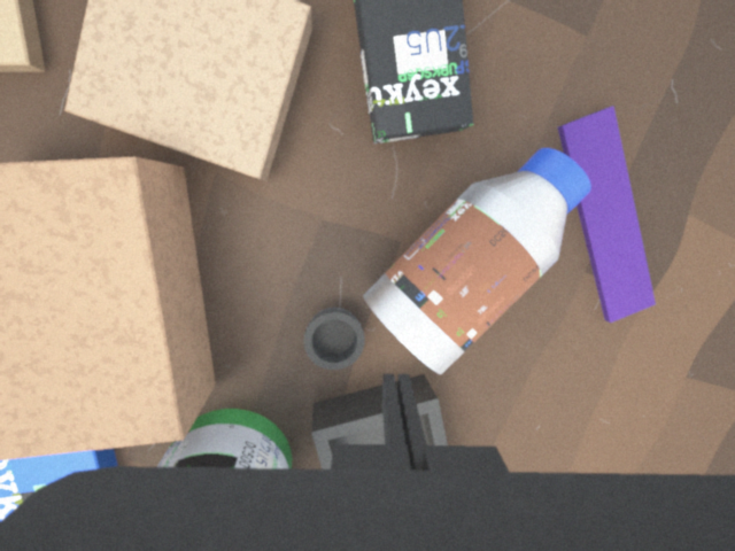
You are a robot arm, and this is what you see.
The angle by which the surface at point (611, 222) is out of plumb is 90 deg.
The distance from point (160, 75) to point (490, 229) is 148 mm.
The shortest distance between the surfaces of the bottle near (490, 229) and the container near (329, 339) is 13 mm.
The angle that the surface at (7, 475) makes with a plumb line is 90 deg.
